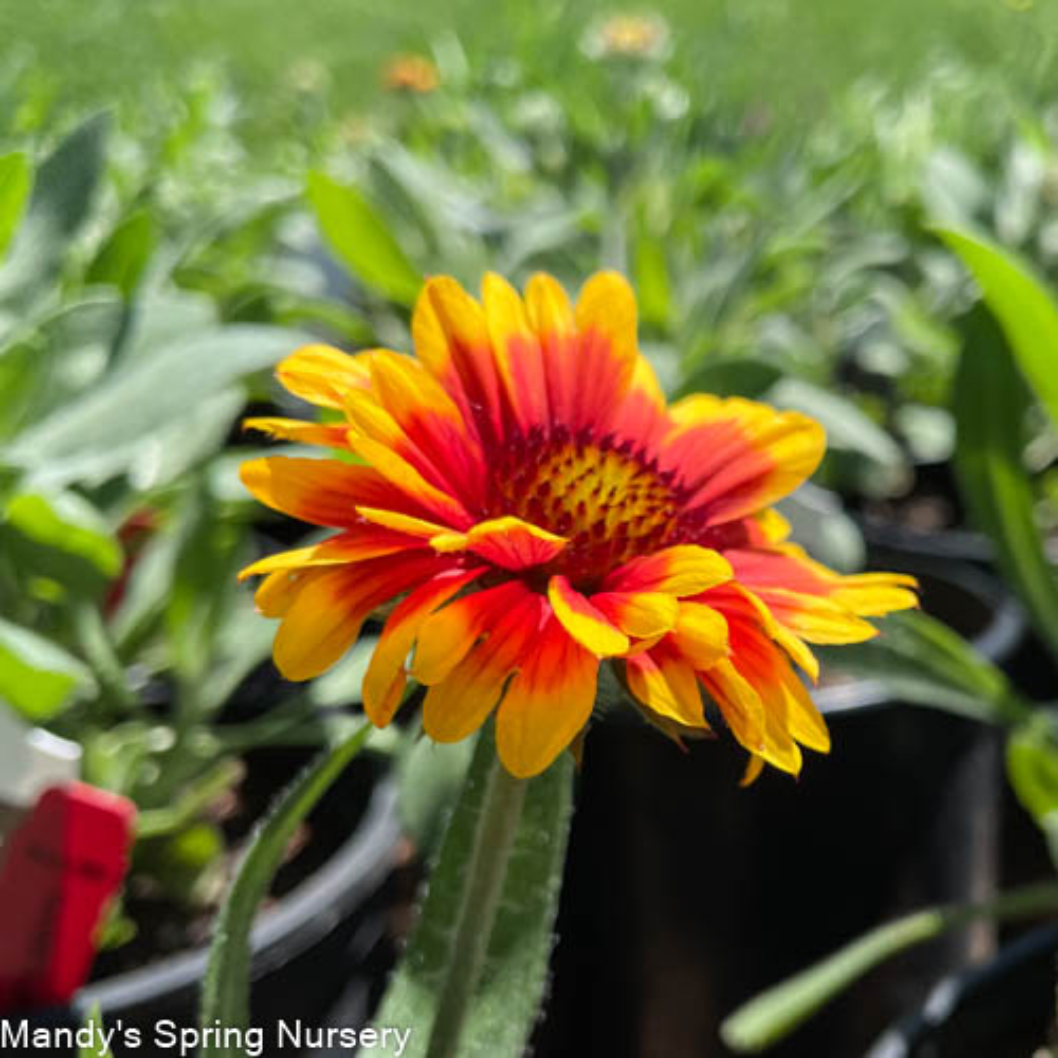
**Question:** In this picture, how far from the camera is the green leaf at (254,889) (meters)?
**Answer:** Around 0.254m

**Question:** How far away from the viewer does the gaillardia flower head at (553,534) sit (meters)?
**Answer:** Around 0.250m

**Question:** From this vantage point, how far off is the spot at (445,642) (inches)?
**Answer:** Around 8.9in

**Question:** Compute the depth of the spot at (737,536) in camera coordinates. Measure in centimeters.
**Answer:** Around 27.8cm

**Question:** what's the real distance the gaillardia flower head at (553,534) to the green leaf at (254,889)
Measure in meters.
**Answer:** Around 0.055m

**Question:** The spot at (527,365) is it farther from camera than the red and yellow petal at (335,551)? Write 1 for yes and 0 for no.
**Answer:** 1

